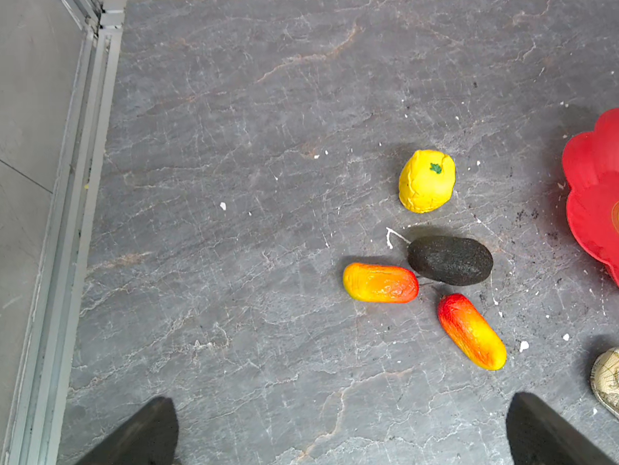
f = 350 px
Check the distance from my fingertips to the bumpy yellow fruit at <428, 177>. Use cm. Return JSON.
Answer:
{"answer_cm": 31.5}
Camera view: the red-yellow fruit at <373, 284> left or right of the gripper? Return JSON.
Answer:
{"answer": "right"}
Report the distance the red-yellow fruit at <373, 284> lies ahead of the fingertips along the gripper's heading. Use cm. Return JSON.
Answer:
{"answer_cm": 23.7}
